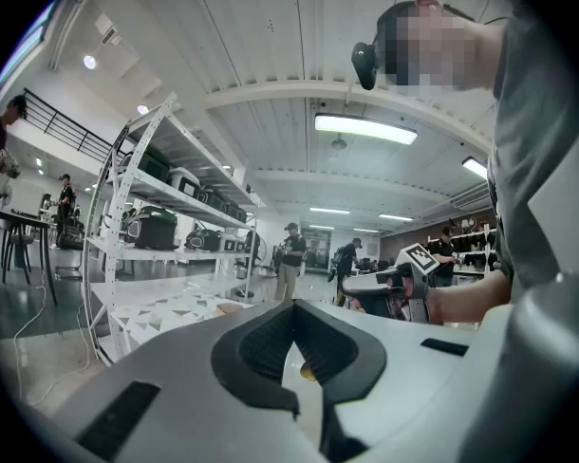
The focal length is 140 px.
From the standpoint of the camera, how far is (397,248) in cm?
465.9

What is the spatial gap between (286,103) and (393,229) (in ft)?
17.501

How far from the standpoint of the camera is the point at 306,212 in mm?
5117

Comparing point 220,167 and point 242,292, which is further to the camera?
point 242,292

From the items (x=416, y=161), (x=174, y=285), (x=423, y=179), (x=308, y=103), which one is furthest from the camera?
(x=423, y=179)

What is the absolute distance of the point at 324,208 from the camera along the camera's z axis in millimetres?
4331

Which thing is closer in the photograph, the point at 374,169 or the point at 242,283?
the point at 242,283

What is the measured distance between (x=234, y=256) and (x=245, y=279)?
2.227 feet

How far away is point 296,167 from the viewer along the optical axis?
2.942 metres

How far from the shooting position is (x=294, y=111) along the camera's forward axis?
61.45 inches

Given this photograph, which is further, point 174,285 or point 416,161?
point 416,161

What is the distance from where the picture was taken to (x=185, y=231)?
3.960m

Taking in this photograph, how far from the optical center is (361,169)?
261.9 centimetres

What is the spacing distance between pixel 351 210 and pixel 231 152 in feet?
13.160

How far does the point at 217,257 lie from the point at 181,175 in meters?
0.870

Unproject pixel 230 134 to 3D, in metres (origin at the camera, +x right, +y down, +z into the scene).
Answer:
(-1.009, -1.634, 2.036)

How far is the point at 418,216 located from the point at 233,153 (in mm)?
6145

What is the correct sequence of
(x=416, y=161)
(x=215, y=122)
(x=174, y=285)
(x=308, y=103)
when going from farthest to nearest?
(x=416, y=161)
(x=215, y=122)
(x=308, y=103)
(x=174, y=285)

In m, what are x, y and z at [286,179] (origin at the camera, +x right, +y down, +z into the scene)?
(-0.080, -1.196, 3.188)

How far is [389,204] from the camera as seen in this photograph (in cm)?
387.8

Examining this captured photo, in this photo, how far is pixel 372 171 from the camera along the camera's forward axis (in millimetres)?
2586

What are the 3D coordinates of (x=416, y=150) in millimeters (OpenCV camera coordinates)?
(2087, -1330, 1687)

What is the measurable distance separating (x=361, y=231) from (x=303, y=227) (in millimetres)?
2165
